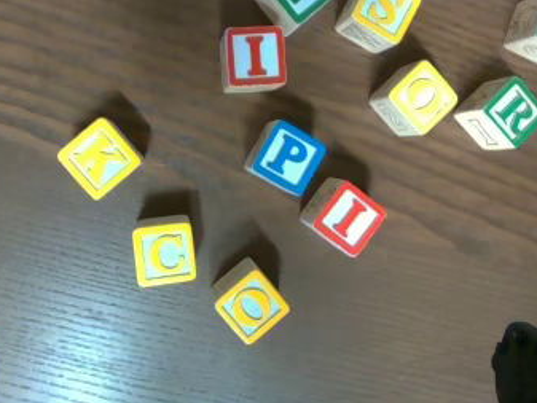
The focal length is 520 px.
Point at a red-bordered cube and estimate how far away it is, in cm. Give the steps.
Position in the image: (254, 58)
Opposite edges: (252, 28), (254, 92)
Apparent size = √((254 − 252)² + (92 − 28)²) = 64 px
True size ≈ 3.2 cm
Depth = focal length × true size / apparent size = 520 × 3.2 / 64 = 26.0 cm
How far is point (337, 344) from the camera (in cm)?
30.4
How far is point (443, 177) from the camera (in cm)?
30.9
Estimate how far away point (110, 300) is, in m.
0.286
